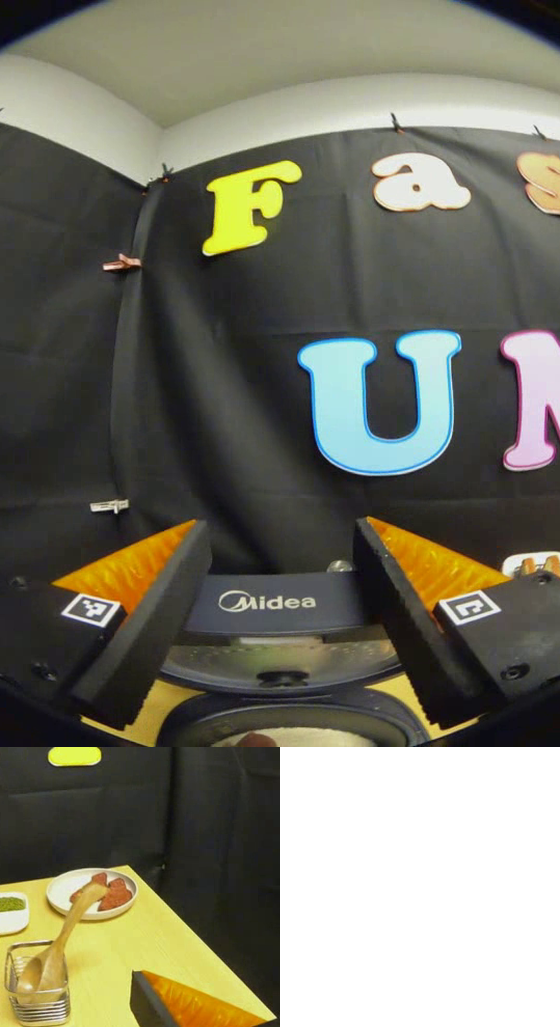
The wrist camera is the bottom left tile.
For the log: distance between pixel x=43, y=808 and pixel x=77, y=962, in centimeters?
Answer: approximately 54.5 cm
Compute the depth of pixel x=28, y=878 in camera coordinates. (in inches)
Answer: approximately 34.1 in
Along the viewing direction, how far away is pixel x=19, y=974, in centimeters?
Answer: approximately 35.7 cm
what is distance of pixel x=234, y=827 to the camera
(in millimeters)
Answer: approximately 931 mm
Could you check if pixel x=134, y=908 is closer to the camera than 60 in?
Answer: yep
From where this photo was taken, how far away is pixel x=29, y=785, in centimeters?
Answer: approximately 73.6 cm
